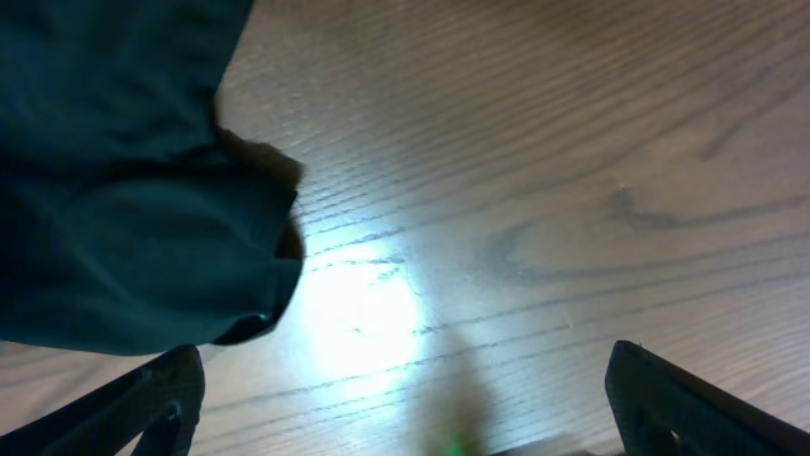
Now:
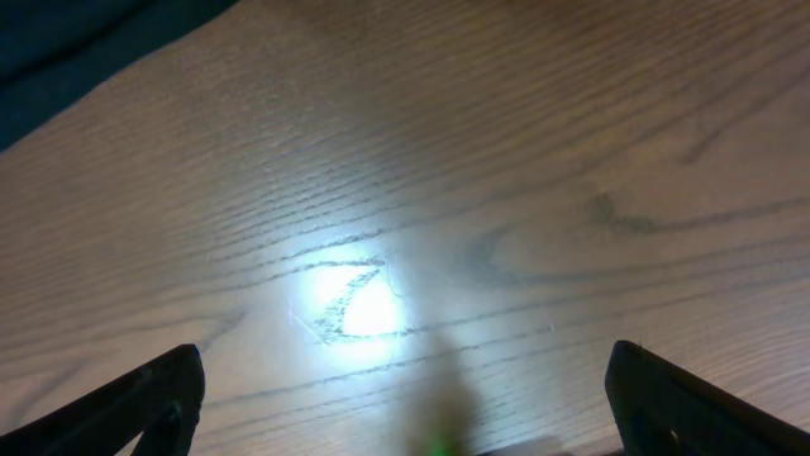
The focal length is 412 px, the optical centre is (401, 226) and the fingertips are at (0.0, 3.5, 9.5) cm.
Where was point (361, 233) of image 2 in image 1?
[381, 231]
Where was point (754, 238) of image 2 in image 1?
[775, 232]
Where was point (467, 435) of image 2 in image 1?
[484, 433]
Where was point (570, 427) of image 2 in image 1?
[588, 425]
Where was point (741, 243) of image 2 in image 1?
[761, 237]
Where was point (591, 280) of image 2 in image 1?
[610, 276]
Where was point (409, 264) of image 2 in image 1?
[428, 261]
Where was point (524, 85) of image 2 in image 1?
[545, 81]
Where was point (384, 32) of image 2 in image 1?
[406, 30]
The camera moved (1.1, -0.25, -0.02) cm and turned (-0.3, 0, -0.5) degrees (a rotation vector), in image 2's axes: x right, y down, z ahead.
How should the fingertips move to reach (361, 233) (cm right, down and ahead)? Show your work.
In image 1: (381, 231)
Lens distortion: small
Without the rotation = (381, 231) rotated by (0.3, 0, 0.5) degrees = (381, 229)
Parallax in x = 381 - 361 = 20 px
Pixels from centre = 381 - 401 = -20 px
Depth = (focal length × move right - pixels from centre × move ahead) / parallax = (412 × 1.1 - (-20) × (-0.02)) / 20 = (453.2 - 0.4) / 20 = 452.8 / 20 = 22.6 cm
Right of the camera = (x - centre x) × depth / focal length = (361 - 401) × 22.6 / 412 = -2.2 cm
Down from the camera = (y - centre y) × depth / focal length = (233 - 226) × 22.6 / 412 = 0.4 cm
From the fingertips = (right, down, depth) - fingertips = (-2.2, 0.4, 22.6) - (0.0, 3.5, 9.5) = (-2.2, -3.1, 13.1) cm
Between the fingers? no
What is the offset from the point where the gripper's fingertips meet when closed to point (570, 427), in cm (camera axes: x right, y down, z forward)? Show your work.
In image 1: (588, 425)
Lens distortion: small
Without the rotation = (588, 425) rotated by (0.3, 0, 0.5) degrees = (586, 424)
Parallax in x = 586 - 570 = 16 px
Pixels from centre = 586 - 401 = 185 px
Depth = (focal length × move right - pixels from centre × move ahead) / parallax = (412 × 1.1 - 185 × (-0.02)) / 16 = (453.2 - (-3.7)) / 16 = 456.9 / 16 = 28.6 cm
Right of the camera ≈ 11.8 cm
Down from the camera ≈ 14.1 cm
From the fingertips = (right, down, depth) - fingertips = (11.8, 14.1, 28.6) - (0.0, 3.5, 9.5) = (11.8, 10.6, 19.1) cm
Between the fingers? no
